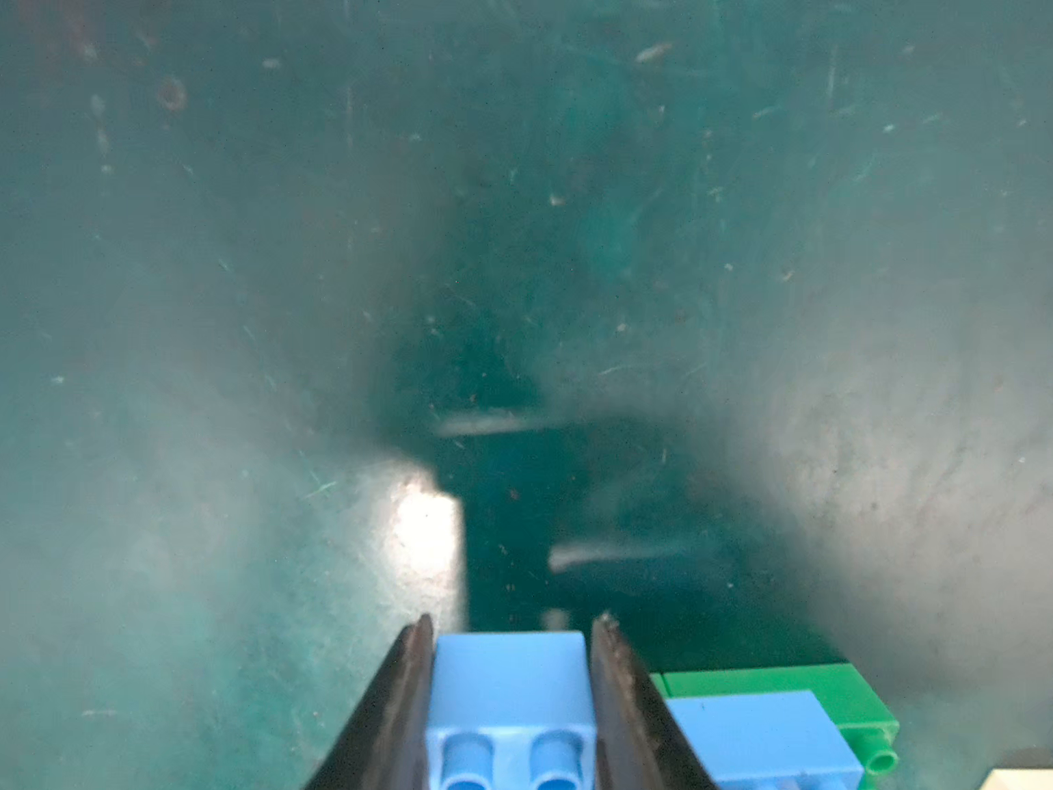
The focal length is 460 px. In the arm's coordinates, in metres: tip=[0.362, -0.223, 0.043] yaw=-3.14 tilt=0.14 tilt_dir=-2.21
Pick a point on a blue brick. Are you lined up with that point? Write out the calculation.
Blue brick: pixel (507, 683)
Where the gripper would land: (517, 659)
Error right in the picture ~ -0.003 m
Error up in the picture ~ 0.002 m
Picture right, in the arm's axes = (cos(yaw), sin(yaw)) = (cos(-3.14), sin(-3.14)) = (-1.000, -0.002)
Picture up, in the arm's axes = (-sin(yaw), cos(yaw)) = (0.002, -1.000)
Move = error right * picture right + error up * picture up = -0.003 * (-1.000, -0.002) + 0.002 * (0.002, -1.000) = (0.003, -0.002) m
Goal = tip + move = (0.362, -0.223) + (0.003, -0.002) = (0.365, -0.225) m
Length of the move = sqrt(0.003**2 + (-0.002)**2) = 0.004 m
Lined up (within 0.02 m)? 0.004 < 0.02, so yes
